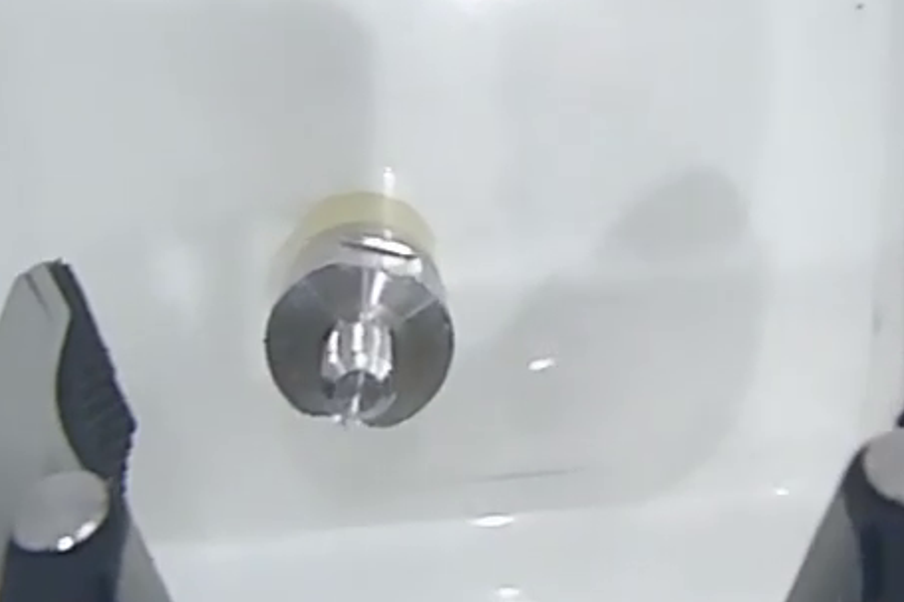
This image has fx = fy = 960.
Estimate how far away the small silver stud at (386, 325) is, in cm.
12.8
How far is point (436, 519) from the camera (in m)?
0.185
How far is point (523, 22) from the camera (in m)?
0.166
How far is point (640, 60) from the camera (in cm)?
17.0
